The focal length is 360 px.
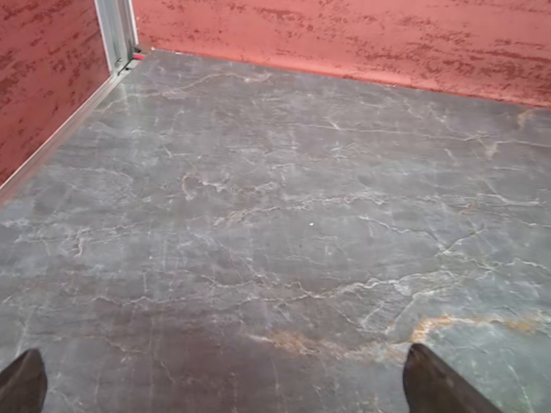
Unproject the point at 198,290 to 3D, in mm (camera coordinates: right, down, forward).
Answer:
(-51, 50, 235)

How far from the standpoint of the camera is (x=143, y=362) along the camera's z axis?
0.204 metres

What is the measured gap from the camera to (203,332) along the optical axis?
219mm

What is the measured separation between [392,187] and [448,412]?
9.46 inches

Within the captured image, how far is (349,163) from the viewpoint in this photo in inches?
12.94

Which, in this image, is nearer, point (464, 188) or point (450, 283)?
point (450, 283)

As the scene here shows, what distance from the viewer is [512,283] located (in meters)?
0.268

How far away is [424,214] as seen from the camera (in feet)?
0.980

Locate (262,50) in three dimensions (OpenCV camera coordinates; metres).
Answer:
(-0.018, -0.190, 0.453)

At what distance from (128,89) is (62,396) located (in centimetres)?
28.7

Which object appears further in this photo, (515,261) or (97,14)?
(97,14)

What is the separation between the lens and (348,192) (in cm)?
30.5

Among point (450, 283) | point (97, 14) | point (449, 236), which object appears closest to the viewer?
point (450, 283)

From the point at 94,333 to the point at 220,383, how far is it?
0.079m

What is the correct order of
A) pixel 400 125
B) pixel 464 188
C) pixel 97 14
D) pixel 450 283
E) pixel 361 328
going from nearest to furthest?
pixel 361 328 → pixel 450 283 → pixel 464 188 → pixel 400 125 → pixel 97 14

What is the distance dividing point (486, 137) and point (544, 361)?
0.662 ft

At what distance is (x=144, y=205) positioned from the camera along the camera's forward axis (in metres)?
0.274

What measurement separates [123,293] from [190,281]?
43mm

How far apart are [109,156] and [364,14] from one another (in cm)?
31.2

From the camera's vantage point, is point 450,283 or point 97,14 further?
point 97,14

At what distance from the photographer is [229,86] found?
0.394 m

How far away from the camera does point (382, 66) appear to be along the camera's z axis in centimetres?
44.4

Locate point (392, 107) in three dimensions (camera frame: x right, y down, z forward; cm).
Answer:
(11.9, -9.9, 39.1)
